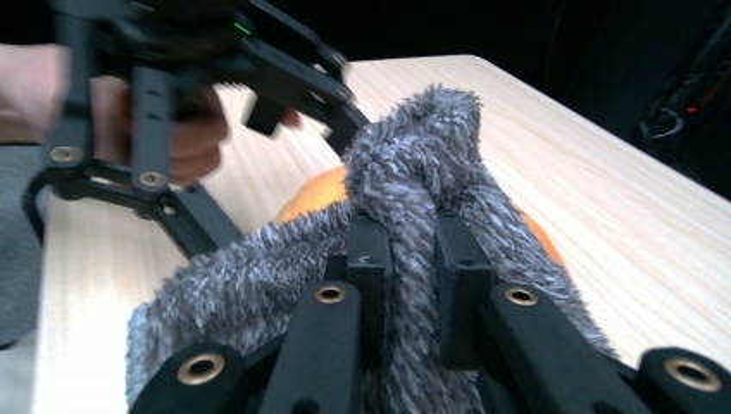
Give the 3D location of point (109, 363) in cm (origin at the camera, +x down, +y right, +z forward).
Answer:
(8.3, -13.6, 19.8)

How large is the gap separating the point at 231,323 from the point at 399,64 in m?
0.559

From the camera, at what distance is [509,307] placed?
0.065m

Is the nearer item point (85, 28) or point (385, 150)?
point (385, 150)

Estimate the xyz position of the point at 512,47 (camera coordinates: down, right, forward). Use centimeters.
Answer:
(-56.9, 52.7, 133.0)

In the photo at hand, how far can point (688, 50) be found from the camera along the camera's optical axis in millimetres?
1263

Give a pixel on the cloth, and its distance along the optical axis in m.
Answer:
(414, 181), 0.089 m

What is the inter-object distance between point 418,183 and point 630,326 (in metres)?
0.258

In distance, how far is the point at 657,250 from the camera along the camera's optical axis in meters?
0.326

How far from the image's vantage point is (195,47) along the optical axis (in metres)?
0.148

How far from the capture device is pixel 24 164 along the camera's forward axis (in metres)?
1.347

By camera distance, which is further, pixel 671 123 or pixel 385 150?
pixel 671 123

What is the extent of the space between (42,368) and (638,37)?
168.2cm

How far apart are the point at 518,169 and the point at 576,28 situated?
1259 mm

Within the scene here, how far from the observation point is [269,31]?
0.592 feet

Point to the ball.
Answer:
[319,195]

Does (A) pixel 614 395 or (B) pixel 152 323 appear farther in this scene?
(B) pixel 152 323

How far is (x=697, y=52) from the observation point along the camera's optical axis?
1313mm

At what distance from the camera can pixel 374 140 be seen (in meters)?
0.093
